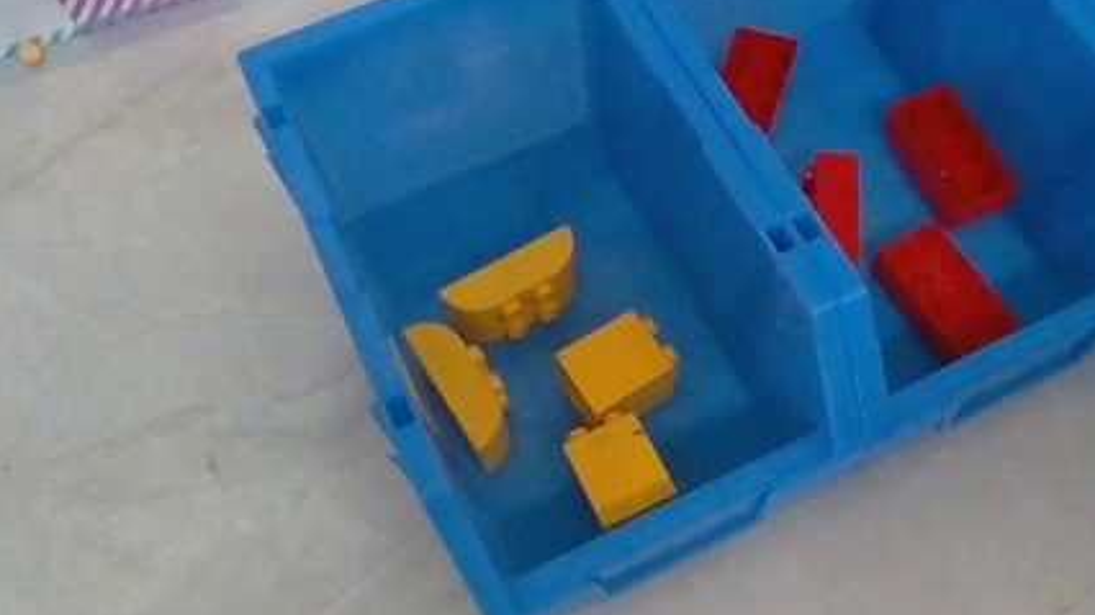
If the yellow lego at (618, 369) were used as a stand-in for the size of the blue bin at (497, 104), would that overestimate or underestimate the size of the blue bin at (497, 104)? -> underestimate
If a list named the yellow lego at (618, 369) as the compact one and the blue bin at (497, 104) as the bulky one, would the list contain an error? -> no
